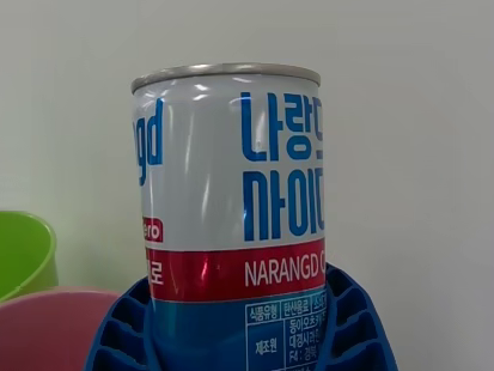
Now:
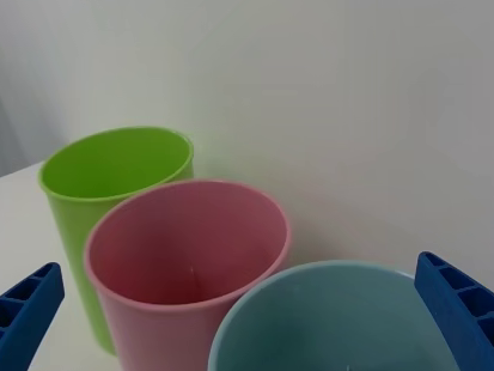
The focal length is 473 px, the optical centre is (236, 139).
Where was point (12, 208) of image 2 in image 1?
out of view
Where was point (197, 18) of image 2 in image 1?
[80, 68]
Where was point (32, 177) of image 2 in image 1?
out of view
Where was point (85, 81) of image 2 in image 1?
out of view
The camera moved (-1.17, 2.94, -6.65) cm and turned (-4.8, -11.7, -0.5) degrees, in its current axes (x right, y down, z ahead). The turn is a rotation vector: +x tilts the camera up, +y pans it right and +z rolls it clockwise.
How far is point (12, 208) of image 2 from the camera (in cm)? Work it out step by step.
In image 1: out of view, so can't triangulate
Estimated depth ~ 87.3 cm
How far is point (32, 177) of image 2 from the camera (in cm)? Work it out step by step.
In image 1: out of view, so can't triangulate
Estimated depth ~ 98.5 cm
